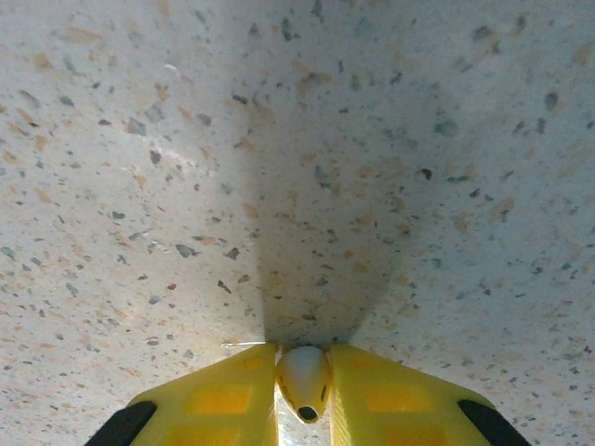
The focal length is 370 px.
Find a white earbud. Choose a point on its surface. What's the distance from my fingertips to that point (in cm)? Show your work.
Where the fingertips would meet: at (304, 361), depth ≈ 9.3 cm
White earbud: at (304, 376), depth ≈ 8.2 cm
Ahead = object depth − fingertip depth = 8.2 − 9.3 = -1.1 cm
Right of the fingertips ≈ 0.0 cm
Down from the fingertips ≈ -0.1 cm
Distance = √(ahead² + right² + down²) = √((-1.1)² + 0.0² + (-0.1)²) = 1.1 cm
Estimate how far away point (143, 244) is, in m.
0.075
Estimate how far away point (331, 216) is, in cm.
6.8
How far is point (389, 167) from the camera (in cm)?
6.2
